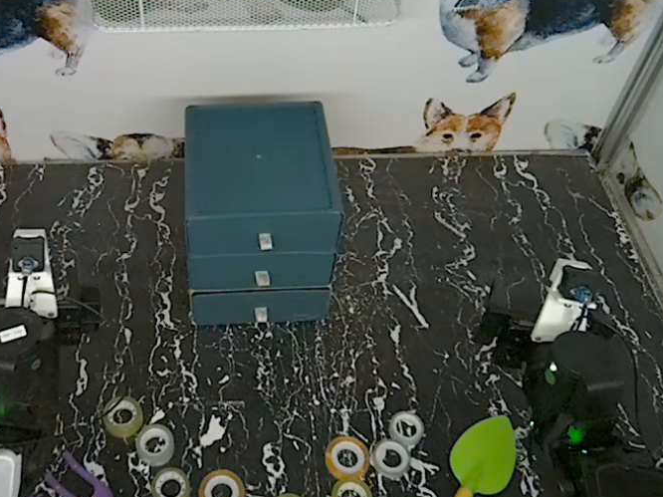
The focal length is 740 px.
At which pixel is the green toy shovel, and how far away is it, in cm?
(483, 460), 91.4 cm
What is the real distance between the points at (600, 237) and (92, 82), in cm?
81.8
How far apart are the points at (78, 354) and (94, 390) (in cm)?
6.1
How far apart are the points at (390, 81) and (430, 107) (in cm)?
9.2
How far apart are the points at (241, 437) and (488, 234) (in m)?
0.506
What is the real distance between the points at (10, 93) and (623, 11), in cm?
92.1
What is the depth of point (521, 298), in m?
1.067
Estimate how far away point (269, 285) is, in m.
0.944
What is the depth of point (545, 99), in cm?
120.1
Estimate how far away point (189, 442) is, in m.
0.929
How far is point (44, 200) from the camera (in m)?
1.198
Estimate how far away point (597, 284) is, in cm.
108.0
